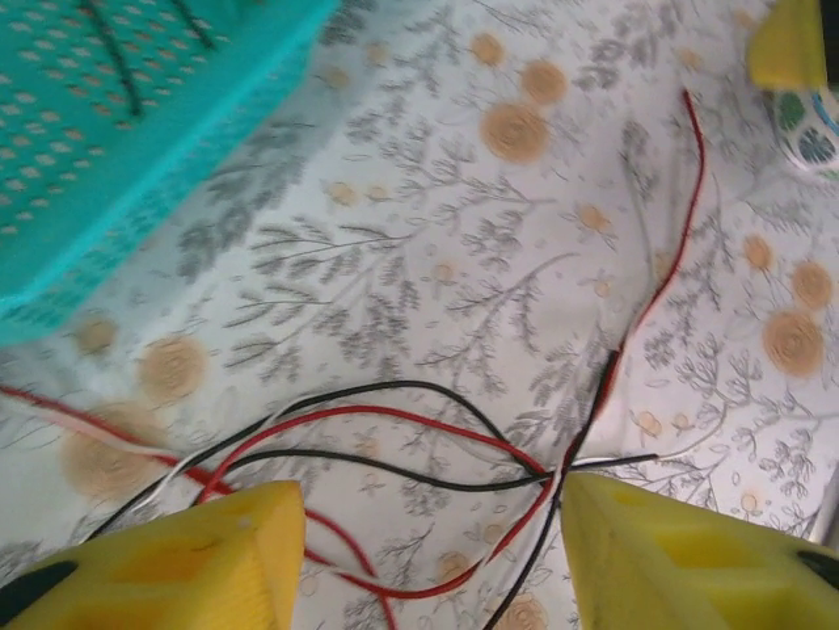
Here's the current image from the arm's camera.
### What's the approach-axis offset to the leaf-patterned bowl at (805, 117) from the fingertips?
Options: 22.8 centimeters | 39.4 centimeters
22.8 centimeters

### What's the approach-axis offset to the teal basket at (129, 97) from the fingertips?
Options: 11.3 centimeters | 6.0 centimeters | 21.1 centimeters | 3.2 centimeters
21.1 centimeters

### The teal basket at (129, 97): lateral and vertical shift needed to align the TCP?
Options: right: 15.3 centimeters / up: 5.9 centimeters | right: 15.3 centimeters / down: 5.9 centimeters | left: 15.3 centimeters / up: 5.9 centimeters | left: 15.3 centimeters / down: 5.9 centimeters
left: 15.3 centimeters / up: 5.9 centimeters

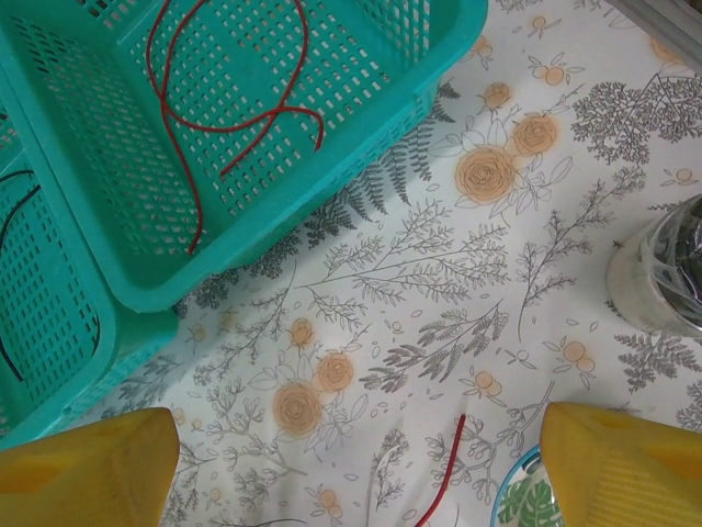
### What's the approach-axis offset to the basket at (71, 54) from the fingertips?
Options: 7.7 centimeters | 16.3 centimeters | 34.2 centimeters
34.2 centimeters

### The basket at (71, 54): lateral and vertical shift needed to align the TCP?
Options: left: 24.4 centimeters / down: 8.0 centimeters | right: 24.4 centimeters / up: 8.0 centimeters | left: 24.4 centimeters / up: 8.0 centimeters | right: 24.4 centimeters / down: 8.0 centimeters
left: 24.4 centimeters / up: 8.0 centimeters

